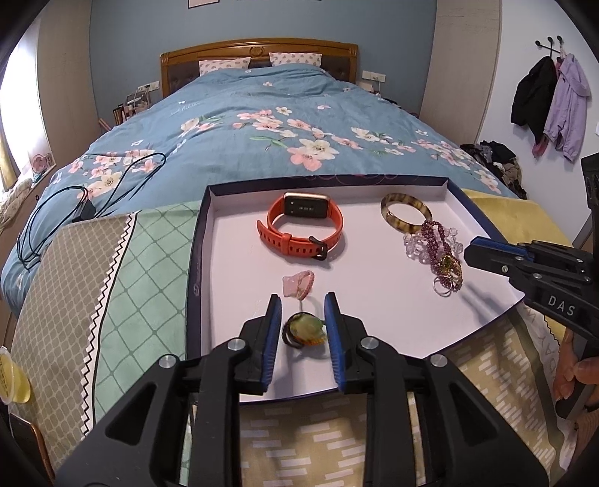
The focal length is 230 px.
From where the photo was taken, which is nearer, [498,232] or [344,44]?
[498,232]

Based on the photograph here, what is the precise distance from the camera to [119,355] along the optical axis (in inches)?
4.31

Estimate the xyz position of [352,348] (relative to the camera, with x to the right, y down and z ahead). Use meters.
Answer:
(0.018, 0.039, 0.077)

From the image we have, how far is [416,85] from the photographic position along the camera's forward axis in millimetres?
1840

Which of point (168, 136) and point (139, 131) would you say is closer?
point (168, 136)

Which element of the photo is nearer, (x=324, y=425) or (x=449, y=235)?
(x=324, y=425)

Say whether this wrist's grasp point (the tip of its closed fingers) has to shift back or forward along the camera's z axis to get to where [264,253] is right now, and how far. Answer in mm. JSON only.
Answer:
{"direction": "forward", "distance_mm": 56}

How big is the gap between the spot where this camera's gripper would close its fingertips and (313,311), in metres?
0.028

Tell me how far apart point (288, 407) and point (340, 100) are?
1.270 m

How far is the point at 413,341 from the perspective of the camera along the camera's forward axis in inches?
5.43

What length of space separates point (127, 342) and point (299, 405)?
0.412 ft

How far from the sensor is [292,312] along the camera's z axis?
0.499 feet

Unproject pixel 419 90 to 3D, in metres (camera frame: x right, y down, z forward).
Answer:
(1.283, -1.656, 1.880)

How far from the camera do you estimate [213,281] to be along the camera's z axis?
0.164m

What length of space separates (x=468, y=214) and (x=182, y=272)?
0.315 m

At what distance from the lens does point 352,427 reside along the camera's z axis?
9.9cm

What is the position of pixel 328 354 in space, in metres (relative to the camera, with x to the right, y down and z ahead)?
(0.017, 0.071, 0.133)

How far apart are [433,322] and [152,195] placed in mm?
439

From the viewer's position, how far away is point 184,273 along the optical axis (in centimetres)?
16.8

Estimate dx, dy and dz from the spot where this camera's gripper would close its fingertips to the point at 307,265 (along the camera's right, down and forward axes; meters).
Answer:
(0.004, -0.016, 0.050)

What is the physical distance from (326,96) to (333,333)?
1334mm

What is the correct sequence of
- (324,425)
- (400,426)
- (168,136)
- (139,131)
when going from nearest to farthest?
(400,426)
(324,425)
(168,136)
(139,131)

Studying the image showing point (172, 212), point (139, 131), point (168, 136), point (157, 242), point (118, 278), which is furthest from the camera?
point (139, 131)

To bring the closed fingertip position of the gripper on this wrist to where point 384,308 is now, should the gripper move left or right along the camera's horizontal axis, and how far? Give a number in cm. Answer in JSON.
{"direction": "right", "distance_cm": 6.1}

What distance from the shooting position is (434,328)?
145 mm

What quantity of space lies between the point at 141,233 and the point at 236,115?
1.797ft

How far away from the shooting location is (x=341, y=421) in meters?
0.102
